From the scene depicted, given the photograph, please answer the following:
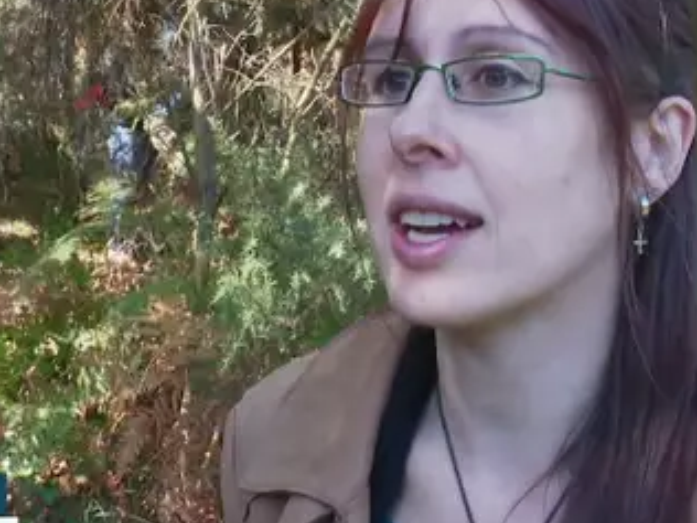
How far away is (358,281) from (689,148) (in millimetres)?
2368

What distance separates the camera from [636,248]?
140 cm

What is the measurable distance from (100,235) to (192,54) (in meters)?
0.92

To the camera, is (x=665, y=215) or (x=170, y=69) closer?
(x=665, y=215)

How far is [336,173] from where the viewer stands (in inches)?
154

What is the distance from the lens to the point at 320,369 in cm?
164

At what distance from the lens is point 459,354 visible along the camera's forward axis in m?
1.40

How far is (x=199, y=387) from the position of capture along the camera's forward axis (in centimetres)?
415

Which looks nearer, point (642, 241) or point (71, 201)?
point (642, 241)

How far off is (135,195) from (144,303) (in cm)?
98

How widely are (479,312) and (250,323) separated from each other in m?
2.62

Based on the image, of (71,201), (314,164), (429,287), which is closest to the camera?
(429,287)

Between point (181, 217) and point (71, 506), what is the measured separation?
1.23 metres

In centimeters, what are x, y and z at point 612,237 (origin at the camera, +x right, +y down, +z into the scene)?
(30, -3, 135)

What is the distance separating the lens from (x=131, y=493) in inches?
178

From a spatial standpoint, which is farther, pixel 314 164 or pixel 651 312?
pixel 314 164

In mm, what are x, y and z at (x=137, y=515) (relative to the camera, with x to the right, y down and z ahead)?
(-810, 974, 4502)

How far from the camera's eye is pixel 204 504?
417 centimetres

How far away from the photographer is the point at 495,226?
1261mm

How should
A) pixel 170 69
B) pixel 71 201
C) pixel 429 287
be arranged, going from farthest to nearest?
pixel 71 201 > pixel 170 69 > pixel 429 287

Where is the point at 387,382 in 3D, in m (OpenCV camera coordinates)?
(0.05, 0.16, 1.55)

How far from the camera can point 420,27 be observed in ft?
4.31

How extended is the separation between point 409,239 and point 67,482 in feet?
12.2
